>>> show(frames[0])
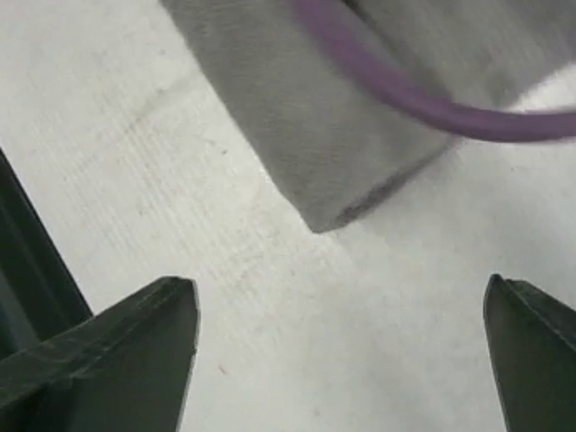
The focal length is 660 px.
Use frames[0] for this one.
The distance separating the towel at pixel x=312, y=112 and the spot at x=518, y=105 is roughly 4.1 inches.
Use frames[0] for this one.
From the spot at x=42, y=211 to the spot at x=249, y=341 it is 5.8 inches.
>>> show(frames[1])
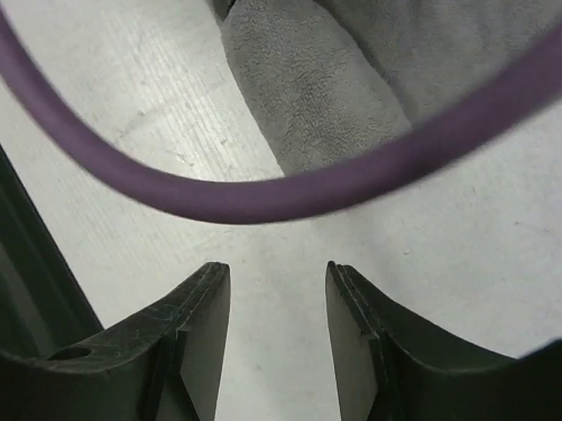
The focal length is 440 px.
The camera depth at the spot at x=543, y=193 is 10.5 inches.
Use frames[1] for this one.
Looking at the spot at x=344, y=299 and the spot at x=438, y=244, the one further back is the spot at x=438, y=244.
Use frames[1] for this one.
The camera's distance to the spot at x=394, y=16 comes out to 10.5 inches.
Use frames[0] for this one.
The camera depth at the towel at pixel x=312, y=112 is 10.8 inches.
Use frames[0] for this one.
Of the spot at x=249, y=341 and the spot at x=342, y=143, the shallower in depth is the spot at x=342, y=143.
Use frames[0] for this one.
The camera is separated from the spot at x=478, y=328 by 12.7 inches.
